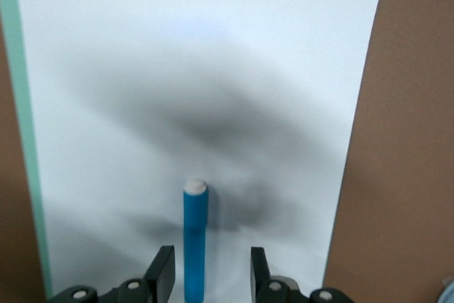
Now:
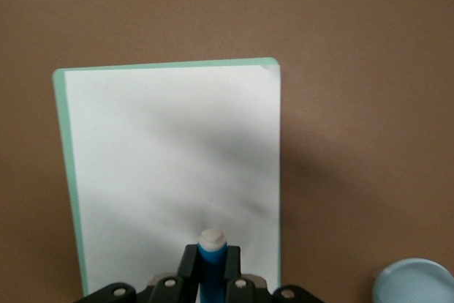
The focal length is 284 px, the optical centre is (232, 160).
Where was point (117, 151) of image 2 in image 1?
[103, 84]
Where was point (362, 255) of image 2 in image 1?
[435, 257]
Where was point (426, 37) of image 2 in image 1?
out of view
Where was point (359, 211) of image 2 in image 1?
[444, 202]
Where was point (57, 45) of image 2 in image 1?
out of view
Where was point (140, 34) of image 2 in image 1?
out of view
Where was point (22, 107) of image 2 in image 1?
out of view
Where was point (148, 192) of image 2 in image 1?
[149, 153]
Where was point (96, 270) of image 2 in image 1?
[64, 259]
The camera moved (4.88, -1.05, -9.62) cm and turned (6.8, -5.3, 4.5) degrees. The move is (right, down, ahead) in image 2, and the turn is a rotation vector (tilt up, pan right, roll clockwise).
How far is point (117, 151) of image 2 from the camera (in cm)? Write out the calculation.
Same point in image 1: (103, 84)
Lens distortion: small
With the camera's turn undone = (103, 84) rotated by (-6.8, 5.3, -4.5) degrees = (132, 130)
Parallax in y = 130 - 151 = -21 px
Pixels from centre = 130 - 160 = -30 px
Depth = (focal length * move down - pixels from centre * move ahead) / parallax = (284 * (-1.05) - (-30) * (-9.62)) / (-21) = (-298.2 - 288.6) / (-21) = -586.8 / (-21) = 27.9 cm
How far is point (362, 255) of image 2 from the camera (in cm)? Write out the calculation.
Same point in image 1: (435, 257)
Lens distortion: small
With the camera's turn undone = (435, 257) rotated by (-6.8, 5.3, -4.5) degrees = (499, 286)
Parallax in x = 499 - 362 = 137 px
Pixels from centre = 499 - 232 = 267 px
Depth = (focal length * move right - pixels from centre * move ahead) / parallax = (284 * 4.88 - 267 * (-9.62)) / 137 = (1385.92 - (-2568.54)) / 137 = 3954.46 / 137 = 28.9 cm
